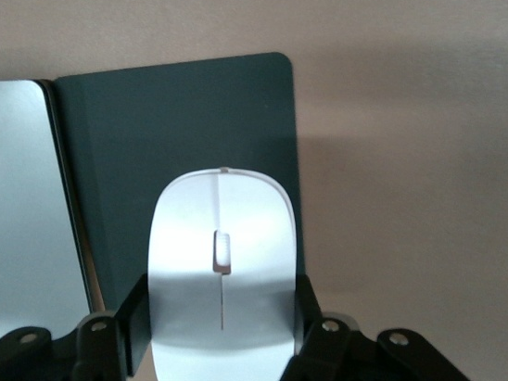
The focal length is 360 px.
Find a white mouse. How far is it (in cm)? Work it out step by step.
Location: (222, 270)
Opposite edges: (148, 277), (294, 277)
Apparent span = 294 - 148 = 146 px
True span: about 5.9 cm
Depth = focal length * true span / apparent span = 360 * 5.9 / 146 = 14.5 cm
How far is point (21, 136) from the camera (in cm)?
23.6
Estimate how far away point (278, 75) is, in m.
0.22
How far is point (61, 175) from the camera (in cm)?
24.3
